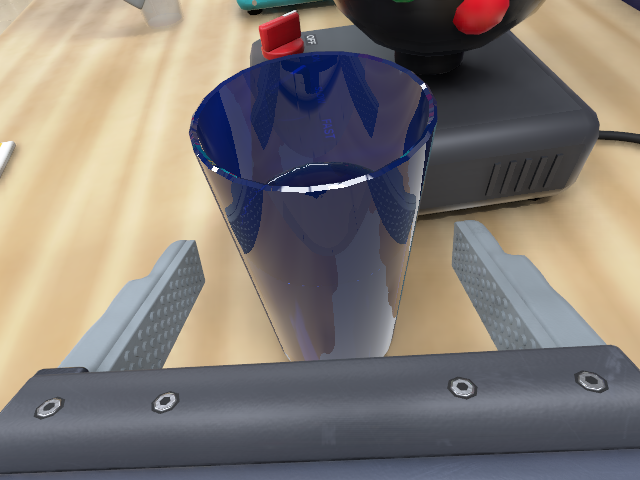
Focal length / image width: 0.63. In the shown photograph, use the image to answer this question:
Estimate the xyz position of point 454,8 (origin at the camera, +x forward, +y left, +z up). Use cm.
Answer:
(16.9, -5.6, 9.6)

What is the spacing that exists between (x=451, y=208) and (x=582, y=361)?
0.549ft

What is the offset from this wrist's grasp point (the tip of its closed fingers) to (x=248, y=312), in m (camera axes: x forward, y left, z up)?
(0.048, 0.039, -0.033)

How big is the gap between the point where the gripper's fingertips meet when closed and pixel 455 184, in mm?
92

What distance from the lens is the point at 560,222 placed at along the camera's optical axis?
0.767ft

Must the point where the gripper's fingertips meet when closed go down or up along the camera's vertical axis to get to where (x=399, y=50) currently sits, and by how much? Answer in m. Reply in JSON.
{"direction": "up", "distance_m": 0.102}

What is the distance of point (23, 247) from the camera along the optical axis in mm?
256

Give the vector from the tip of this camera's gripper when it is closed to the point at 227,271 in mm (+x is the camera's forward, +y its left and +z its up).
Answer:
(67, 54, -13)

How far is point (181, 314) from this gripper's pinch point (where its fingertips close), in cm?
5.9

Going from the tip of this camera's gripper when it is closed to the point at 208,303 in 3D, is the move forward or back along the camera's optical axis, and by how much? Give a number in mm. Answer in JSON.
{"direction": "forward", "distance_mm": 54}

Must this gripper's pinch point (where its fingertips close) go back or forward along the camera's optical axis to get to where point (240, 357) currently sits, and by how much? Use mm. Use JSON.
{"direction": "forward", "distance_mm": 32}

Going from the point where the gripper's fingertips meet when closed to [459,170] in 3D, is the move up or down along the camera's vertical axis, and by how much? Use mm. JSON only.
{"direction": "up", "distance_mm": 40}

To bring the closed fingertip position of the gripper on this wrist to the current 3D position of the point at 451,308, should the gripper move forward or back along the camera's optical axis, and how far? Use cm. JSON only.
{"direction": "forward", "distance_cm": 4.0}

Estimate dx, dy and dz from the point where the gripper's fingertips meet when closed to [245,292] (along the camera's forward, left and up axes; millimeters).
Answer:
(56, 42, -23)

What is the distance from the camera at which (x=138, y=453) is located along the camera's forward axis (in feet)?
0.202

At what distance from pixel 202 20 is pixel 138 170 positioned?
0.271 meters

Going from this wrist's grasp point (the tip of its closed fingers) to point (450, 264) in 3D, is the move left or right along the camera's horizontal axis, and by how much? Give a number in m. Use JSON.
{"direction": "right", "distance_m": 0.069}

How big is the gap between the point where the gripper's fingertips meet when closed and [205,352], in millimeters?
84

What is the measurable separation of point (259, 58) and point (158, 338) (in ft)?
0.691

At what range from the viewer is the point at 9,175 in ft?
1.010
